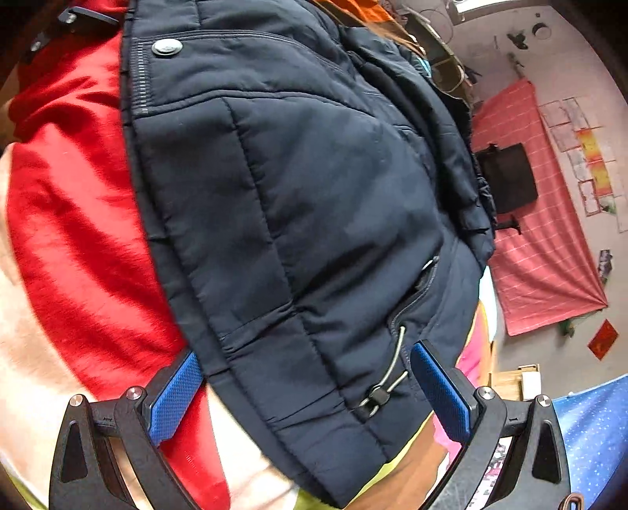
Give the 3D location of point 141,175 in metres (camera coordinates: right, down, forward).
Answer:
(-0.070, -0.040, 0.076)

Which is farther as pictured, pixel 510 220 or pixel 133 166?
pixel 510 220

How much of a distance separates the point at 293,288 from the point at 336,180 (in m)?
0.06

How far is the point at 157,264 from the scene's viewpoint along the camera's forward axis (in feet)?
0.27

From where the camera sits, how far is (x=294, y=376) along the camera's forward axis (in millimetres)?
103

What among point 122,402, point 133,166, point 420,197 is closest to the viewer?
point 122,402

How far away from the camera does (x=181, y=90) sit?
68 millimetres

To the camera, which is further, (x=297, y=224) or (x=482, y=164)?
(x=482, y=164)

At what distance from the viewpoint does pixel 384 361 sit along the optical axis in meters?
0.13

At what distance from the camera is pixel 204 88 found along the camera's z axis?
0.241 ft

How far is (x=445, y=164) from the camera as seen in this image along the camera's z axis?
255mm

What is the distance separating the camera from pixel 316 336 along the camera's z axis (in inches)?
4.29

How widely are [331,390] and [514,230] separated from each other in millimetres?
2018

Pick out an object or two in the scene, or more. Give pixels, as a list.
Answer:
- snap button (167,47)

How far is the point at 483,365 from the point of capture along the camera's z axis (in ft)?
1.17

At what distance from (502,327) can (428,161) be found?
214.4 cm

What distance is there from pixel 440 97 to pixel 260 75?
1.203 ft

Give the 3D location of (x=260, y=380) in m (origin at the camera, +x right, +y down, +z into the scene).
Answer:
(-0.022, 0.047, 0.096)
